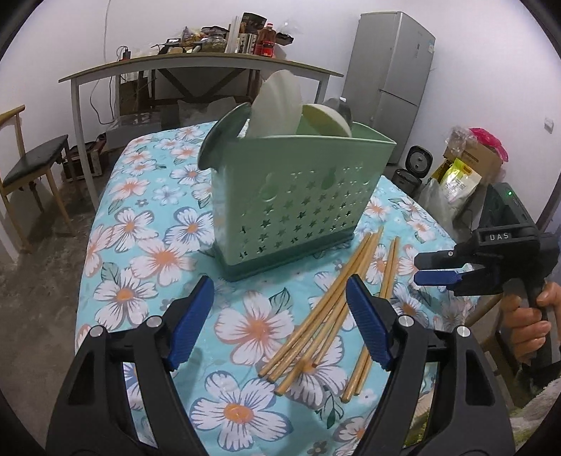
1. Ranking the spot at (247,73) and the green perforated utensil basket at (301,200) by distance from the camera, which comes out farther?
the spot at (247,73)
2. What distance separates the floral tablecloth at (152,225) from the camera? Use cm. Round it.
approximately 23 cm
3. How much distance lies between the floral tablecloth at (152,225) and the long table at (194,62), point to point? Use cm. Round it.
approximately 72 cm
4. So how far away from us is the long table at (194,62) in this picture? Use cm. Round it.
approximately 58 cm
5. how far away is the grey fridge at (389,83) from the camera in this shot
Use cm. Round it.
approximately 145 cm
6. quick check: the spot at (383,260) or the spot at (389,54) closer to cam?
the spot at (383,260)
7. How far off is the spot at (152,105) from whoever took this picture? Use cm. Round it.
approximately 137 cm
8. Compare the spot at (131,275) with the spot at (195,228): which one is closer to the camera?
the spot at (131,275)
